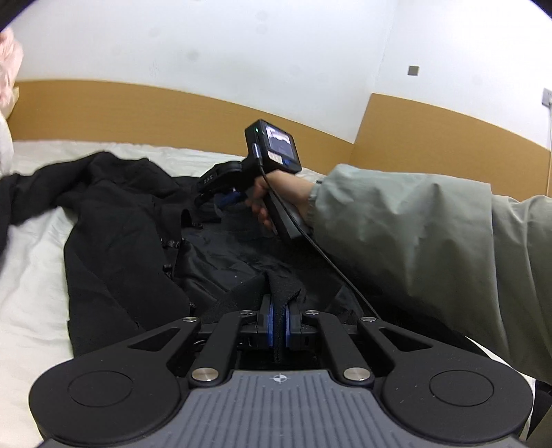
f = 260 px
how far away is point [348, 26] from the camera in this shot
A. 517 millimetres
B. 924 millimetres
B
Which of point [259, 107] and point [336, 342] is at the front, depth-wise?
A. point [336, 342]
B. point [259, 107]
A
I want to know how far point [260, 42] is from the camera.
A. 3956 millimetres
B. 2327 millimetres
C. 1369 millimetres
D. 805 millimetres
D
